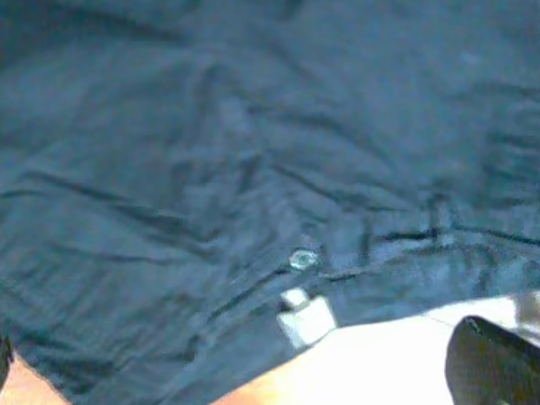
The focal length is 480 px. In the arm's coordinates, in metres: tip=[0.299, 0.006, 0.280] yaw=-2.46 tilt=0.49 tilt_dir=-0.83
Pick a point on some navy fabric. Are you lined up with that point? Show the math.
Navy fabric: at (156, 111)
Where the gripper would land: (238, 229)
Error right in the picture: about -0.068 m
Error up in the picture: about 0.095 m
Picture right, in the arm's axes = (cos(yaw), sin(yaw)) = (cos(-2.46), sin(-2.46)) = (-0.777, -0.630)
Picture up, in the arm's axes = (-sin(yaw), cos(yaw)) = (0.630, -0.777)
Move = error right * picture right + error up * picture up = -0.068 * (-0.777, -0.630) + 0.095 * (0.630, -0.777) = (0.113, -0.031) m
Target = tip + move = (0.299, 0.006) + (0.113, -0.031) = (0.412, -0.025) m
Distance to move = sqrt(0.113^2 + (-0.031)^2) = 0.117 m
Lined up (within 0.02 m)? 0.117 >= 0.02, so no
